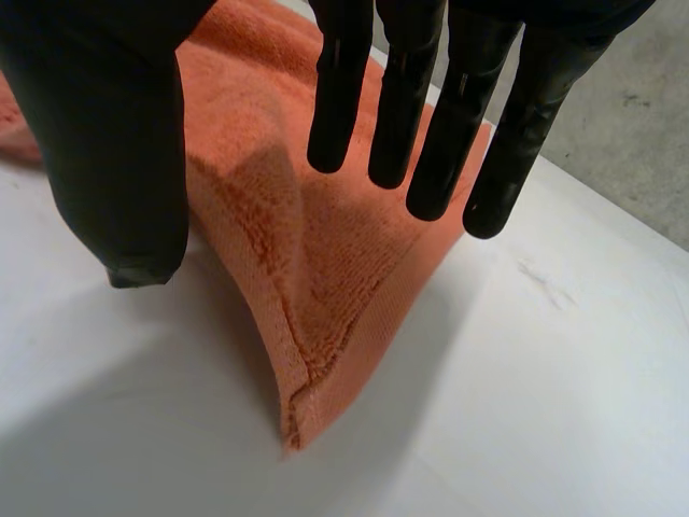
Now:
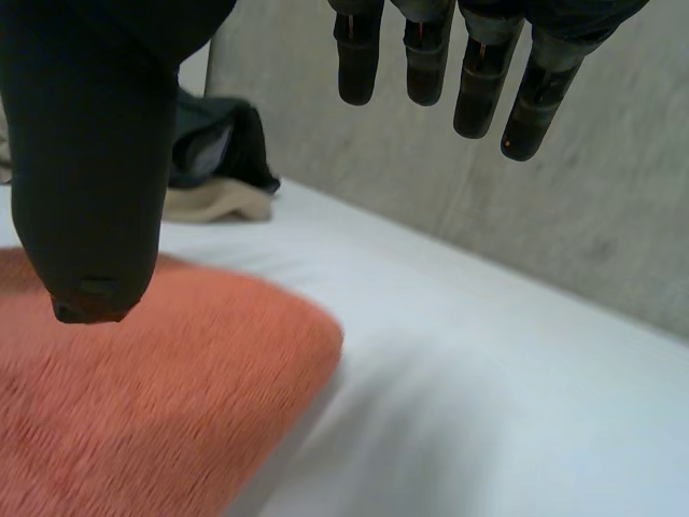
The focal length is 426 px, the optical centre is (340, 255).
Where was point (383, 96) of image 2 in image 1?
out of view
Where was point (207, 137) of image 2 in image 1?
out of view
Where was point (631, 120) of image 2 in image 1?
out of view
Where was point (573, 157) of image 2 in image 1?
out of view
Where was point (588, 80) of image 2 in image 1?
out of view
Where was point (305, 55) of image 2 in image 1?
out of view
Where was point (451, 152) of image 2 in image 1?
out of view
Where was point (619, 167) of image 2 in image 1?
out of view
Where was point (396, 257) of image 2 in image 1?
out of view
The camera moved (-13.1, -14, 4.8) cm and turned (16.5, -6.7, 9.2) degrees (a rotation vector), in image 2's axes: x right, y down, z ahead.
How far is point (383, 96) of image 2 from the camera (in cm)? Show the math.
Match in image 1: out of view, so can't triangulate
Depth ≈ 67.8 cm
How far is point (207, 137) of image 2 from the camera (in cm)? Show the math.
Match in image 1: out of view, so can't triangulate
Depth ≈ 47.8 cm
